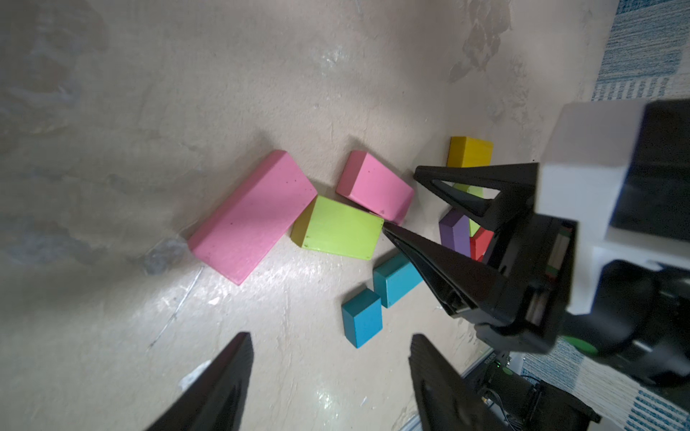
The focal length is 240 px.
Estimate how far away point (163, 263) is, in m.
0.106
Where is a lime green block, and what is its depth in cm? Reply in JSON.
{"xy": [336, 229], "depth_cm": 14.2}
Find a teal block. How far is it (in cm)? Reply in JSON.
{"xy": [362, 318], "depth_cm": 17.3}
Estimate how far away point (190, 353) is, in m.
0.121
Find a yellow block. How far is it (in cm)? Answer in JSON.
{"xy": [470, 151], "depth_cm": 21.3}
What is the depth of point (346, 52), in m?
0.133
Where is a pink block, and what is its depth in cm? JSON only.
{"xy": [255, 216], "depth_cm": 11.0}
